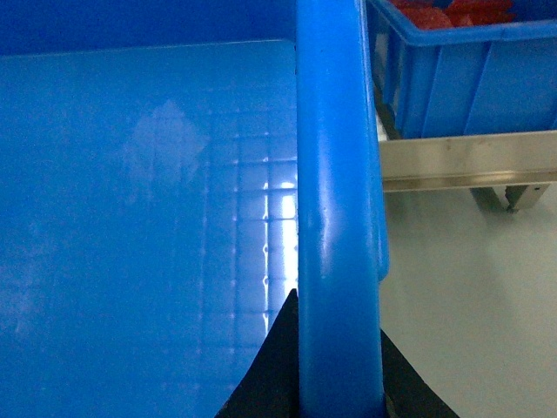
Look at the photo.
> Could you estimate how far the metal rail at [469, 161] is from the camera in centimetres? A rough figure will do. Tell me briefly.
57 cm, roughly.
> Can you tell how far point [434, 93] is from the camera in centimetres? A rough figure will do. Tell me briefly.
Around 50 cm.
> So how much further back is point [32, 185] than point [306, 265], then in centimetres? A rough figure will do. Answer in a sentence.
It's 20 cm farther away.
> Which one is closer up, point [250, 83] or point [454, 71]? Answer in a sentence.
Point [250, 83] is the nearer one.
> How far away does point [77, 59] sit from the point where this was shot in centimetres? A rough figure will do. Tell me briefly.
Estimated at 30 cm.
